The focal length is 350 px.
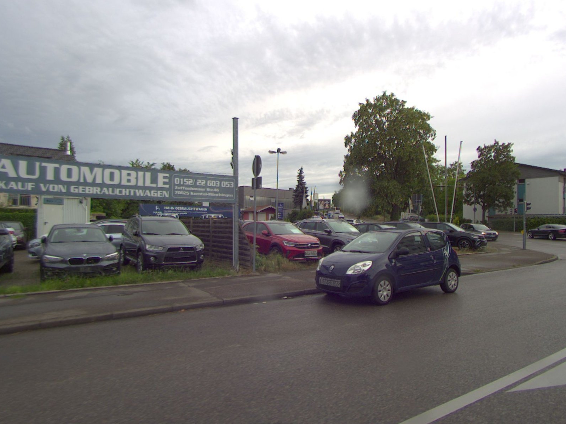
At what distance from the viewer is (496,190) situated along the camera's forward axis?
160 ft

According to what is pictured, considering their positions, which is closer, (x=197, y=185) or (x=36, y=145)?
(x=197, y=185)

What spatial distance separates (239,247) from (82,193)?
15.0 feet

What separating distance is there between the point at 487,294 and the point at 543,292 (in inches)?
55.0

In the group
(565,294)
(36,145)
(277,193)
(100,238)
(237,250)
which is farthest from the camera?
(277,193)

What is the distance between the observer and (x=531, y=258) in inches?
600

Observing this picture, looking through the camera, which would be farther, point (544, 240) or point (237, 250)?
point (544, 240)

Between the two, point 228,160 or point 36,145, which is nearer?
point 228,160

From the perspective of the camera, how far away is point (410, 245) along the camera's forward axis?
7.97 m

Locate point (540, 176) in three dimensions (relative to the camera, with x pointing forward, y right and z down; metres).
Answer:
(51.43, 37.39, -5.02)

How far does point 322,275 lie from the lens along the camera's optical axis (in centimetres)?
721

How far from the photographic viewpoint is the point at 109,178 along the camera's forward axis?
8.48 metres

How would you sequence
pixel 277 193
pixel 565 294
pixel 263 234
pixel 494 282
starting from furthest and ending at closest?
pixel 277 193 > pixel 263 234 > pixel 494 282 > pixel 565 294

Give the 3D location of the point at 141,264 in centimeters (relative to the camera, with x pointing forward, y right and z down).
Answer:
(945, -389, 138)

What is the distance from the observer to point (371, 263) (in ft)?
22.3

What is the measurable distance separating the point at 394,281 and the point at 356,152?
109 feet

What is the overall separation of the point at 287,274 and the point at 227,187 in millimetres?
3057

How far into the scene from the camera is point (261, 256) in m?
10.8

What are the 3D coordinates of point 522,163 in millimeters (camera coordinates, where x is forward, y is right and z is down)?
(53189, 35958, -7061)

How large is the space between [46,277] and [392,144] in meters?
34.0

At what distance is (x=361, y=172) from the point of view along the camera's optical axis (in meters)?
37.4

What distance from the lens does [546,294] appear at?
24.9 ft

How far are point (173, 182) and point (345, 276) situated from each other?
17.5ft
